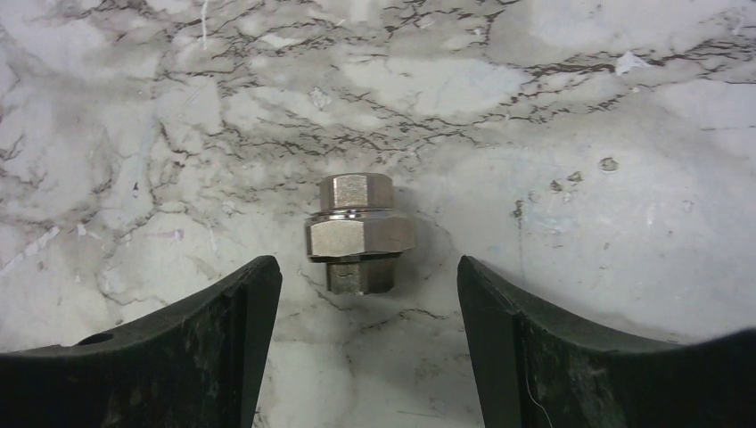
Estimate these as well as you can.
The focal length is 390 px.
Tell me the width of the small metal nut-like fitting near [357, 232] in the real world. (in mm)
Maybe 38 mm.
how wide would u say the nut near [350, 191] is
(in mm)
About 12 mm, judging by the image.
